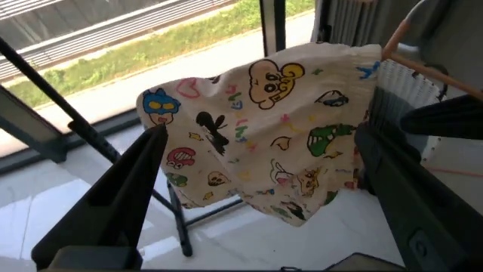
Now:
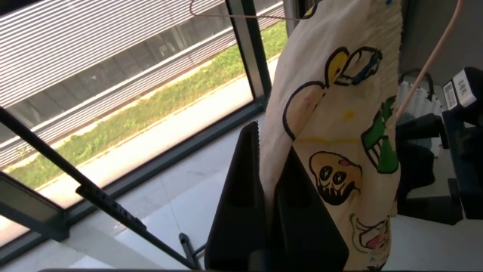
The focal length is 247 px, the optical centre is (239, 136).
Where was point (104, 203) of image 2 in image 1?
[92, 143]
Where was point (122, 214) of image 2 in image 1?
[109, 156]
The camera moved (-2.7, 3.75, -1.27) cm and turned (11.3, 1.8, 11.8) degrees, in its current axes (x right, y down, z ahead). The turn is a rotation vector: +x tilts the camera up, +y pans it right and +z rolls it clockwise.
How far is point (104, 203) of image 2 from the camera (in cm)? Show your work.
Match in image 1: (92, 143)
Lens distortion: small
With the camera's turn undone = (92, 143) rotated by (-11.3, -1.8, -11.8) degrees = (85, 226)
Parallax in y = 226 - 203 = 23 px
Pixels from centre = 226 - 136 = 90 px
Depth = (focal length * move down - pixels from centre * move ahead) / parallax = (247 * 3.75 - 90 * (-1.27)) / 23 = (926.25 - (-114.3)) / 23 = 1040.55 / 23 = 45.2 cm
